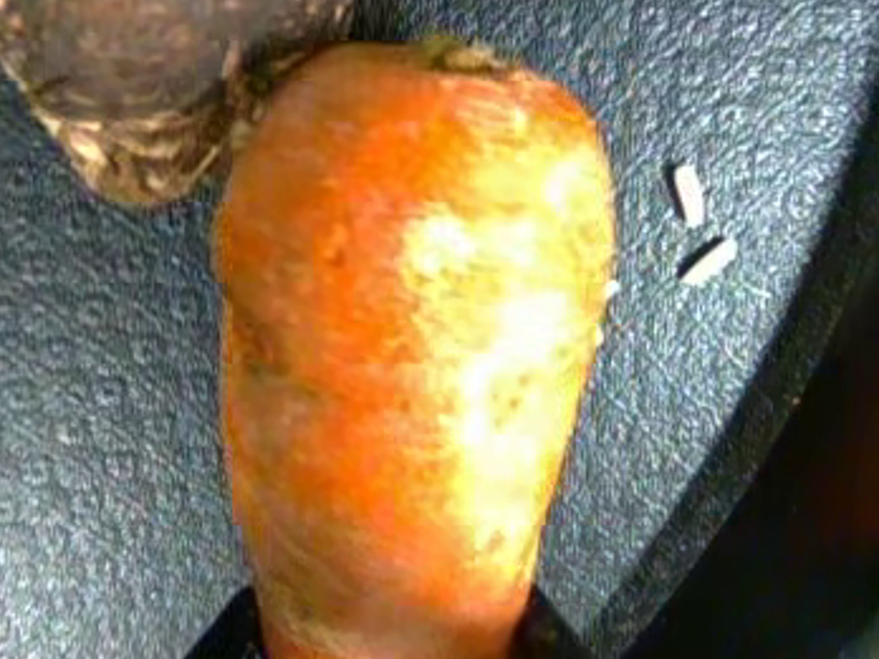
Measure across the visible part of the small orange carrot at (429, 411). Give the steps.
Real size ≈ 3.1 cm
Edge pixels: (223, 411), (579, 411)
Size in the image = 579 − 223 = 356 px
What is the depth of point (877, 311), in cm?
9.2
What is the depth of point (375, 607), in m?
0.071
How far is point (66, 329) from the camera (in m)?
0.087
